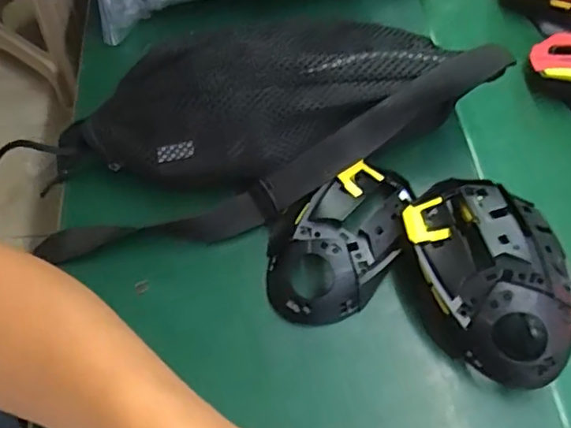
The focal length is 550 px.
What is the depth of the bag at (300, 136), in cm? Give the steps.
Endpoints: (61, 136), (503, 73)
True size ≈ 30.1 cm
Size in pixels = √((503 − 61)² + (136 − 73)²) = 446 px
Distance = focal length × true size / size in pixels = 550 × 30.1 / 446 = 37.1 cm
